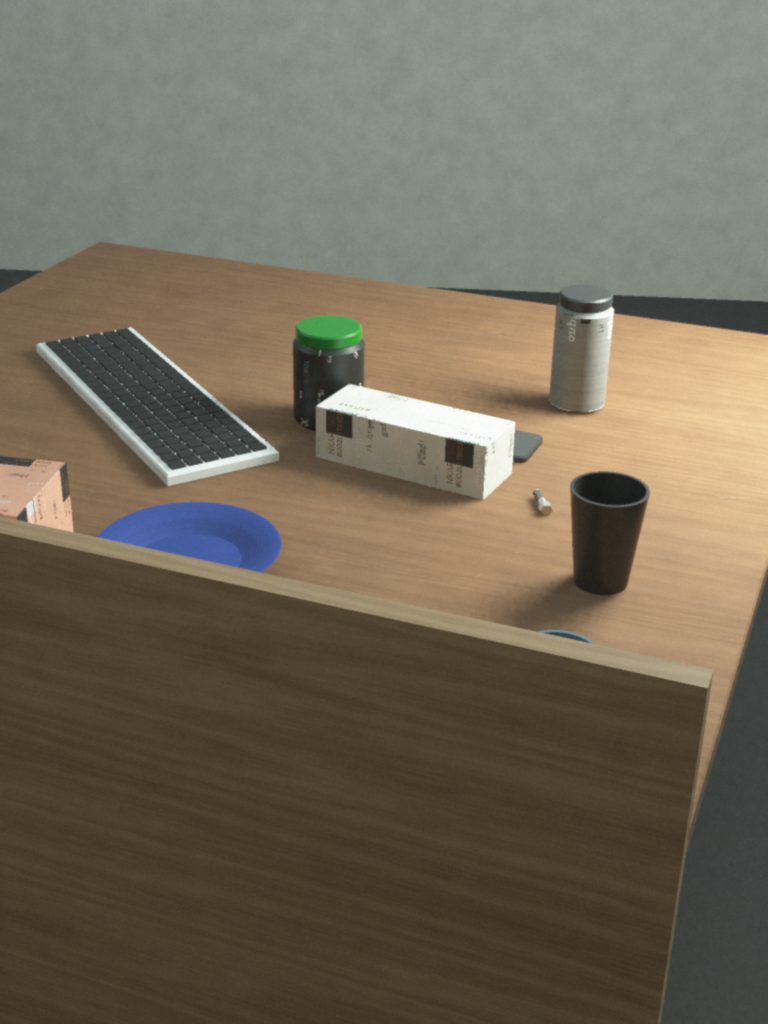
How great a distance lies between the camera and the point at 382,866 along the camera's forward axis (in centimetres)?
96.1

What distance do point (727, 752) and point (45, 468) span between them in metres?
1.73

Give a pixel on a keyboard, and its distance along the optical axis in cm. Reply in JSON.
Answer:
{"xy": [156, 407], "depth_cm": 163.1}

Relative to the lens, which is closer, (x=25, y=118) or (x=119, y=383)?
(x=119, y=383)

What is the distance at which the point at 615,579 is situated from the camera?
1301mm

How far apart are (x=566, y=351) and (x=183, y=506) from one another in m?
0.50

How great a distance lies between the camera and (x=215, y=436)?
156.4cm

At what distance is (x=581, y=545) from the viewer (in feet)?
4.24

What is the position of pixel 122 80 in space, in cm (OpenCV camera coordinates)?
(-83.4, -137.6, 451.6)

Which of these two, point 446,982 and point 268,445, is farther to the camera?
point 268,445

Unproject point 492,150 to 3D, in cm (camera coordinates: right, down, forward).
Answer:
(34.7, -115.5, 452.5)

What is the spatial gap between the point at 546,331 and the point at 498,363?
0.460ft

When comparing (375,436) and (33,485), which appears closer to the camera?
(33,485)

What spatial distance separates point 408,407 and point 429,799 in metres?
0.68

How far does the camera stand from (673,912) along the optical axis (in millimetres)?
887

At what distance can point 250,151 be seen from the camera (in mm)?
4589

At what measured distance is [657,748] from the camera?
2.750ft

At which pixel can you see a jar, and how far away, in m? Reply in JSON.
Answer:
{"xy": [581, 349], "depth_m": 1.631}

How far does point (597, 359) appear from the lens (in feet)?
5.38
